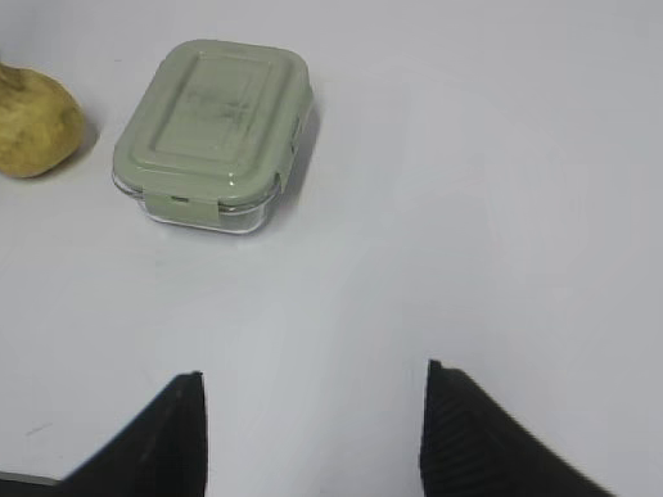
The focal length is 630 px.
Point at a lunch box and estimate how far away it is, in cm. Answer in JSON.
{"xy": [215, 132], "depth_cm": 38.7}
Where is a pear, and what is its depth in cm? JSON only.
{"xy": [18, 116], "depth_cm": 40.5}
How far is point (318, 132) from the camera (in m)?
0.471
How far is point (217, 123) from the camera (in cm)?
39.1
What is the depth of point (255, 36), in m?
0.533
